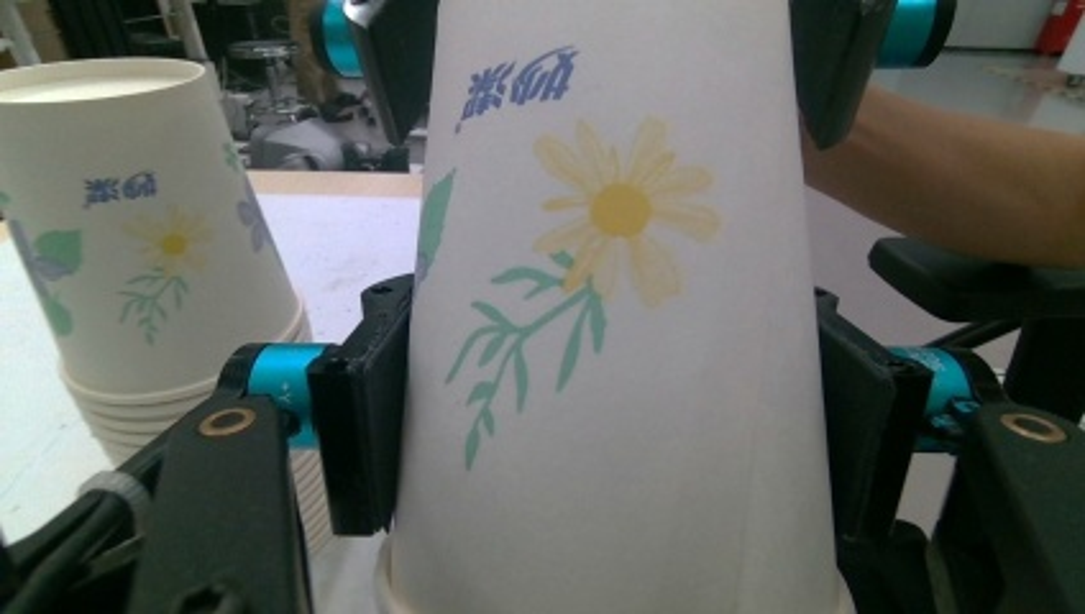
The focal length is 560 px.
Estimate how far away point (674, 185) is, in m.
0.068
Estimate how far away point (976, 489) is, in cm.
6.2
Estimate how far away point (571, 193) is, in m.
0.069
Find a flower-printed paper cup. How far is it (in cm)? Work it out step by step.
Pixel: (157, 272)
Edges: (76, 63), (201, 384)
Span in the image = sqrt((201 - 76)^2 + (384 - 63)^2) = 344 px
Real span ≈ 9.8 cm
Depth = focal length * real span / span in the image = 560 * 9.8 / 344 = 16.0 cm
